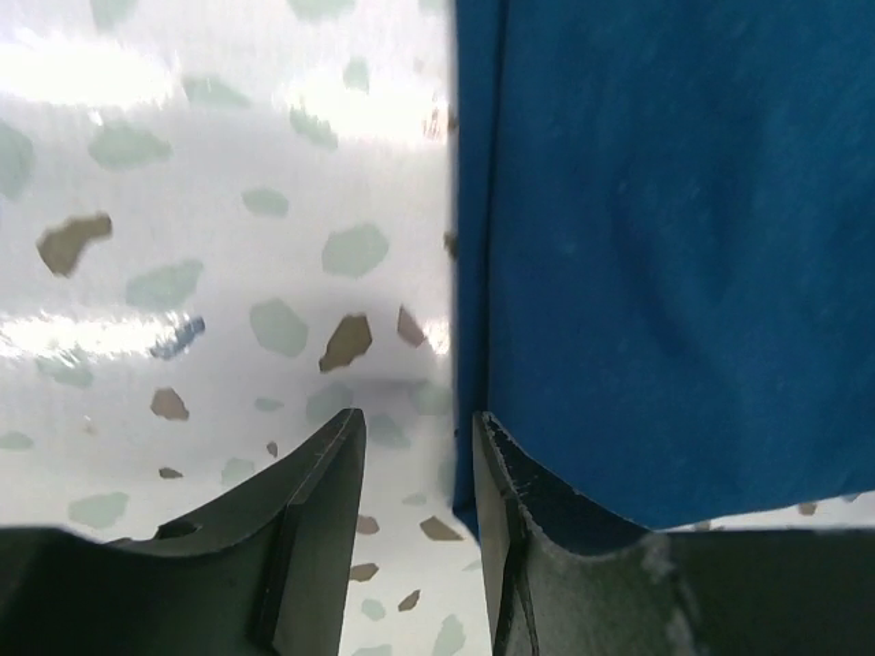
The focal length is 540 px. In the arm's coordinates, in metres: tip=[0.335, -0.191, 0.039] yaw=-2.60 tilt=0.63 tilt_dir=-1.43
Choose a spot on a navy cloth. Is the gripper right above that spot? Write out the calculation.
Navy cloth: at (666, 156)
Going straight down, the gripper lands at: (399, 390)
Error right in the image ≈ 0.083 m
Error up in the image ≈ 0.072 m
Image right, in the arm's axes = (cos(yaw), sin(yaw)) = (cos(-2.60), sin(-2.60)) = (-0.857, -0.516)
Image up, in the arm's axes = (-sin(yaw), cos(yaw)) = (0.516, -0.857)
Move = error right × image right + error up × image up = 0.083 × (-0.857, -0.516) + 0.072 × (0.516, -0.857) = (-0.034, -0.105) m
Goal = tip + move = (0.335, -0.191) + (-0.034, -0.105) = (0.301, -0.296) m
Distance to move = √((-0.034)² + (-0.105)²) = 0.110 m
Lined up (within 0.02 m)? 0.110 ≥ 0.02, so no
